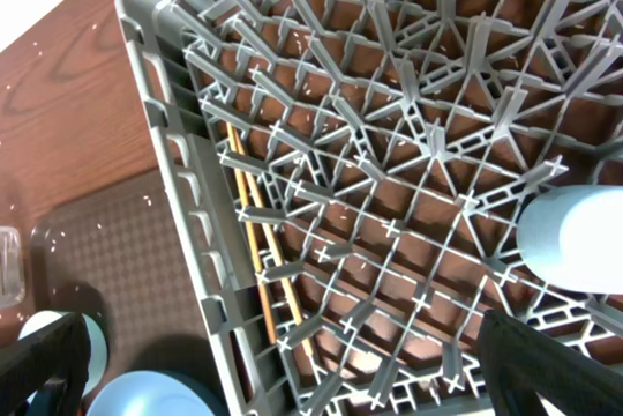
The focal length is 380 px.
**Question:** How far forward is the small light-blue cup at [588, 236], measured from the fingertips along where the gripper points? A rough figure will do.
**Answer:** Around 106 mm

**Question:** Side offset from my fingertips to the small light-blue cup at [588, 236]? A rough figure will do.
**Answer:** 163 mm to the right

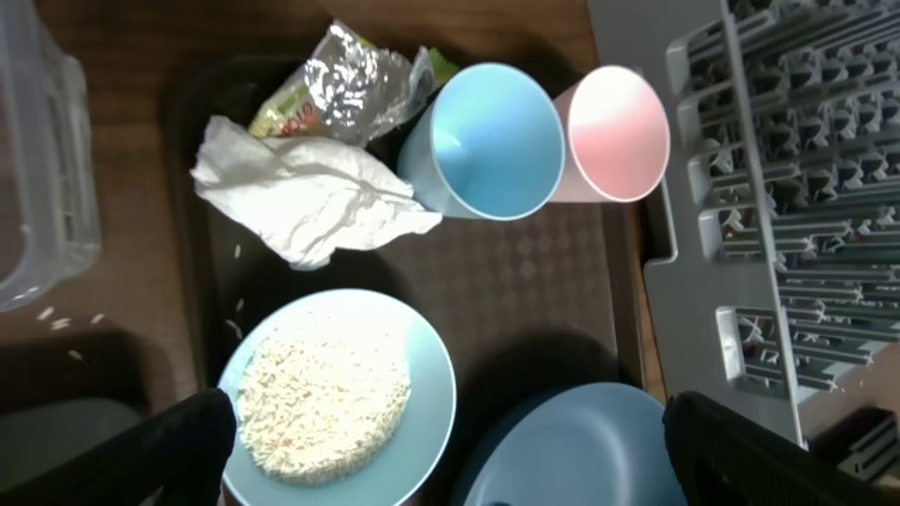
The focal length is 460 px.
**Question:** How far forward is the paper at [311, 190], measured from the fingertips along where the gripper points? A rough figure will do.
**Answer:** Around 156 mm

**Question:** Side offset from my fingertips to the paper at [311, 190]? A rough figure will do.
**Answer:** 73 mm to the left

